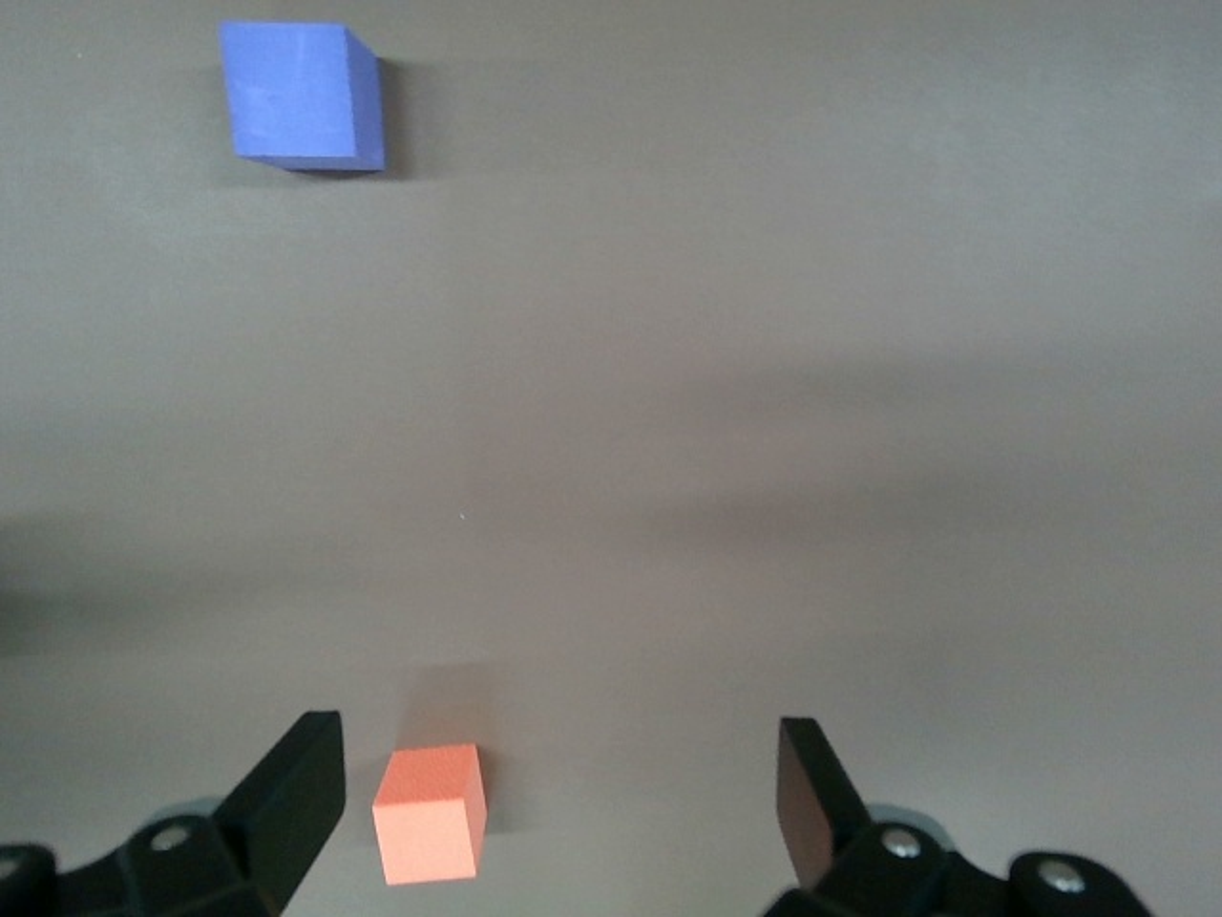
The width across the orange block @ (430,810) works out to 76 mm.
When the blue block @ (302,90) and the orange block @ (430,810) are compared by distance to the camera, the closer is the blue block.
